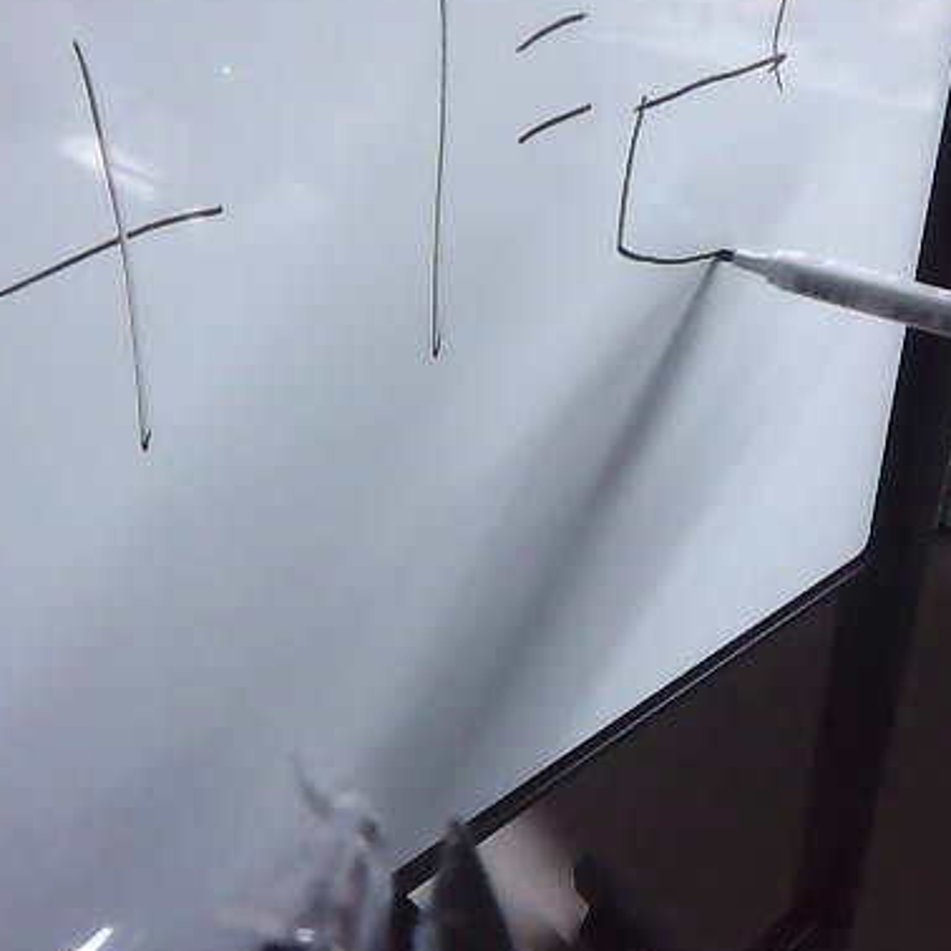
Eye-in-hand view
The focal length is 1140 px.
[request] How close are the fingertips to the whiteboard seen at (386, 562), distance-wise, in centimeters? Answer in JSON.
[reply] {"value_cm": 29.4}
